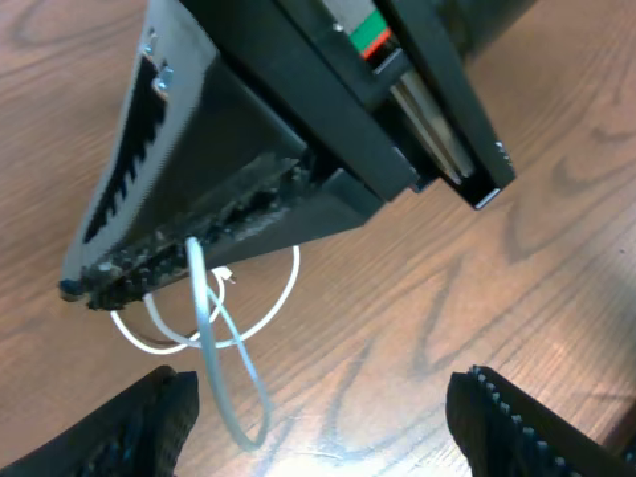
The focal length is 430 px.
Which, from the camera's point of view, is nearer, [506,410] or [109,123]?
[506,410]

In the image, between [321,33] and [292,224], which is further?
[292,224]

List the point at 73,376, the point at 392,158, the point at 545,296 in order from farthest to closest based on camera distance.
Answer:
the point at 545,296 > the point at 73,376 > the point at 392,158

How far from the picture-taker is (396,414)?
1.125 ft

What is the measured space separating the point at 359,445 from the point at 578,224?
29.1cm

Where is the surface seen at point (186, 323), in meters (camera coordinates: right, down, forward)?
(-0.106, 0.069, 0.347)

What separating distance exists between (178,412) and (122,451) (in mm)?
25

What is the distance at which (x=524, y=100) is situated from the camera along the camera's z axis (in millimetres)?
446

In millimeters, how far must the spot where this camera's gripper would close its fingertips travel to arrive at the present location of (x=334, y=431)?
266

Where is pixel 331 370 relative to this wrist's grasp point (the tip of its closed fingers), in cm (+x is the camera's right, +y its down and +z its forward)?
(1.1, 7.3, 25.3)

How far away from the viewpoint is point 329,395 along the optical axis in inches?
13.47

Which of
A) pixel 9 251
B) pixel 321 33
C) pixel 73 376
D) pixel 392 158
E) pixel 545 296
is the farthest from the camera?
pixel 545 296

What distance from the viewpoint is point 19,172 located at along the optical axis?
0.370m

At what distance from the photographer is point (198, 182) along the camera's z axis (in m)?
0.074

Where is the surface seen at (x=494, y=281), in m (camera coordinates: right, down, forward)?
(0.159, 0.039, 0.384)

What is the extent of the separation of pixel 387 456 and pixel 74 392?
0.798ft

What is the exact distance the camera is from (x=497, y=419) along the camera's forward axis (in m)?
0.080

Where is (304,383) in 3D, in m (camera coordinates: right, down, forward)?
(-0.011, 0.115, 0.343)

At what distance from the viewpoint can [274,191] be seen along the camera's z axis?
8.3 centimetres

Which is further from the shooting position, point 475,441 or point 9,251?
point 9,251

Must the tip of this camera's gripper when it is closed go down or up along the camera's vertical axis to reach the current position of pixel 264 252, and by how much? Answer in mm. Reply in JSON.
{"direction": "up", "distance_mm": 31}

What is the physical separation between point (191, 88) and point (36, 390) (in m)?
0.348

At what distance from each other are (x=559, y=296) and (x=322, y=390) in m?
0.231

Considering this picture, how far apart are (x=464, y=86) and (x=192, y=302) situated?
12.35 inches

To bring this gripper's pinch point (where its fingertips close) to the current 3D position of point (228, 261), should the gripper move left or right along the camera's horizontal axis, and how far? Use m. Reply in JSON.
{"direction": "left", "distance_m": 0.021}

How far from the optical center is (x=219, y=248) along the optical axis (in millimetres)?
92

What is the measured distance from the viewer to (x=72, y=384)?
32.6 centimetres
